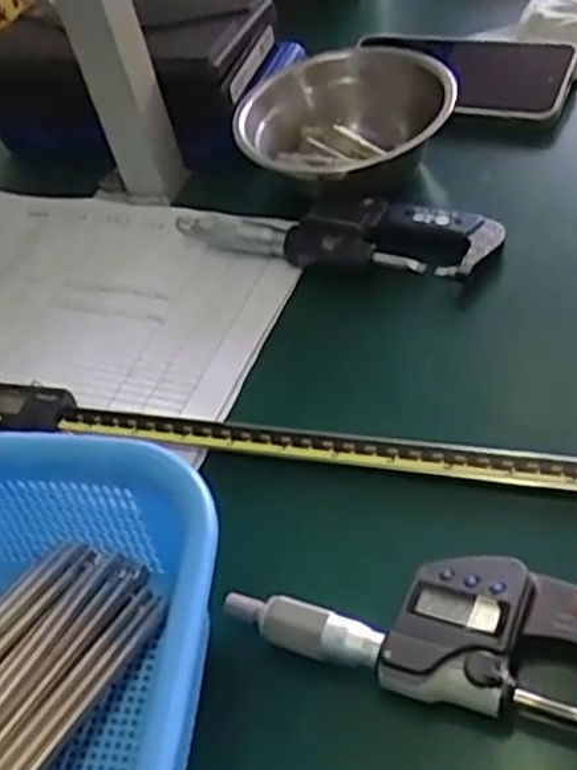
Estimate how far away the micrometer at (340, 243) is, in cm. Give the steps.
Endpoints: (176, 222), (502, 246)
True size ≈ 19.0 cm
Size in pixels = √((502 - 176)² + (246 - 222)²) = 327 px
Focal length ≈ 860 px
Depth = focal length · true size / size in pixels = 860 · 19.0 / 327 = 50.0 cm
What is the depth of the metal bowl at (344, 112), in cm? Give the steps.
Endpoints: (238, 146), (454, 75)
True size ≈ 14.2 cm
Size in pixels = √((454 - 238)² + (146 - 75)²) = 227 px
Depth = focal length · true size / size in pixels = 860 · 14.2 / 227 = 53.8 cm
